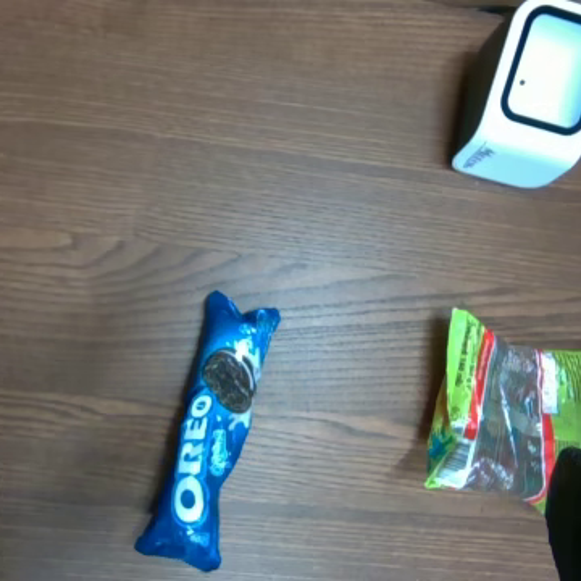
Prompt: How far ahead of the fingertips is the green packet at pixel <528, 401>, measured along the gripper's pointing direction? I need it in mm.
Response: 269 millimetres.

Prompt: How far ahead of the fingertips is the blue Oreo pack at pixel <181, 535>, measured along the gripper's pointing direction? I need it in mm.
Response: 178 millimetres.

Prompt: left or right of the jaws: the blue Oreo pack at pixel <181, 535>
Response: Left.

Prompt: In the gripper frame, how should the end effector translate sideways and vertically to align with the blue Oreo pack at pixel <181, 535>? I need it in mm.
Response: Left 56 millimetres, then down 235 millimetres.

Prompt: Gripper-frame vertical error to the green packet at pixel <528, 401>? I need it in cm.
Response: Down 19.1 centimetres.

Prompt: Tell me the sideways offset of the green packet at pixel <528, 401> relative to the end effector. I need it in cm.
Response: Right 21.3 centimetres.

